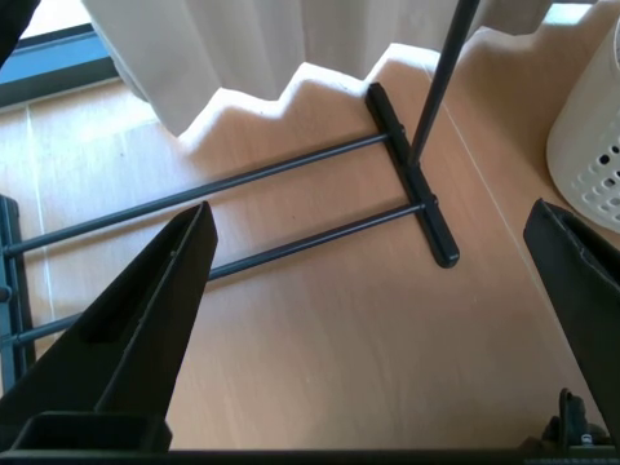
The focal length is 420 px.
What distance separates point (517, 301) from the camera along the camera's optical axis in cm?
72.5

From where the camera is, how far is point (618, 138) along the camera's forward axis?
22.93 inches

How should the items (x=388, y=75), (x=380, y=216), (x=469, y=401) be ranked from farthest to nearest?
1. (x=388, y=75)
2. (x=380, y=216)
3. (x=469, y=401)

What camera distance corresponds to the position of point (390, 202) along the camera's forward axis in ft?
2.65

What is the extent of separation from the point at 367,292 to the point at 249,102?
1.539 feet

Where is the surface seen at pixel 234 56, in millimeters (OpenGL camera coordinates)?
(-133, 313, -759)

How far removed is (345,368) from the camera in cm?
70.2

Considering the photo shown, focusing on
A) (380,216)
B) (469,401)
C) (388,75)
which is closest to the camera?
(469,401)

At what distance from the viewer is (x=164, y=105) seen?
75.6 cm

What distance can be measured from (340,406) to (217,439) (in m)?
0.20

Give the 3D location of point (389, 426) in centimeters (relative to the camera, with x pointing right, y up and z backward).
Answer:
(12.7, -31.1, -66.3)

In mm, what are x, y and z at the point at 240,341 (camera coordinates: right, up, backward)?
(-117, -186, -729)

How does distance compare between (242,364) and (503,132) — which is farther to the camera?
(503,132)

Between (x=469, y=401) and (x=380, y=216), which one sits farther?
(x=380, y=216)

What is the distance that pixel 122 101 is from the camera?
2.974 feet

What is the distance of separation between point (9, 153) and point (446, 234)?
865 mm

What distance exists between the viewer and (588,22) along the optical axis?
94.7cm

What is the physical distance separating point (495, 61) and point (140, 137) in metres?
0.79

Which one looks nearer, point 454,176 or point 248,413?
point 248,413

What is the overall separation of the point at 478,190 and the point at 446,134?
13.8cm

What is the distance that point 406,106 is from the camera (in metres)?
0.89

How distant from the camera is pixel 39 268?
31.56 inches

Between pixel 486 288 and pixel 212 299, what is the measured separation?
0.49 meters
